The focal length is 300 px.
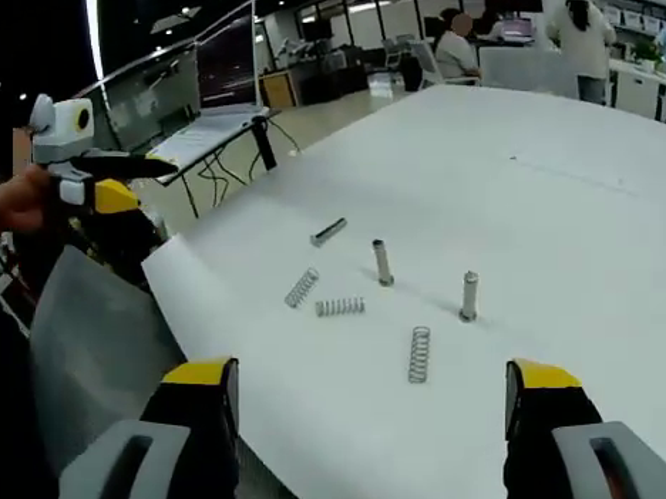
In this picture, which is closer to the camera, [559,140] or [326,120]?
[559,140]

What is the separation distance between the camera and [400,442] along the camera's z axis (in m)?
0.199

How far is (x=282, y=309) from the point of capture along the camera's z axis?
0.345 metres

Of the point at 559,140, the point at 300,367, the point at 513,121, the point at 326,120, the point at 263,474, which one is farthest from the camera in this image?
the point at 326,120

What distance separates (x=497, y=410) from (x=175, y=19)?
6265 millimetres

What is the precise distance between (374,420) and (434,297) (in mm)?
142

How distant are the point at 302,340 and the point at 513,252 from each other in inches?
10.22

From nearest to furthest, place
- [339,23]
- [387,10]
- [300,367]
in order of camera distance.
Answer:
1. [300,367]
2. [387,10]
3. [339,23]

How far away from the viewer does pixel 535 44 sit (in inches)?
78.58

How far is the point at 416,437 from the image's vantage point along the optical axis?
0.198 m

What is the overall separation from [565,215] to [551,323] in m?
0.191

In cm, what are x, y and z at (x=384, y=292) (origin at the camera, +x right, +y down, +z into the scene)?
(5.6, 4.7, 32.5)

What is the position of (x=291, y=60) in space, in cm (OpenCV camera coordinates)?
(-85.7, -343.5, 471.7)

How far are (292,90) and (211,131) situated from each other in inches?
187.35

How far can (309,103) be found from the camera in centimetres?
478.8

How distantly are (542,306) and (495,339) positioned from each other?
0.065m

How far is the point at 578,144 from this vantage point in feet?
1.509

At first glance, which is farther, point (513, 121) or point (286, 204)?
point (513, 121)

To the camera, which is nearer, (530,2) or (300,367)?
(300,367)

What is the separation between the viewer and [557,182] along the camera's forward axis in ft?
1.256

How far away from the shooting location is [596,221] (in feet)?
0.974

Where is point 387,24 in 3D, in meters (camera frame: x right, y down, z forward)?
(0.926, -4.254, 4.488)

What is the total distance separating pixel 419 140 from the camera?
0.628 metres
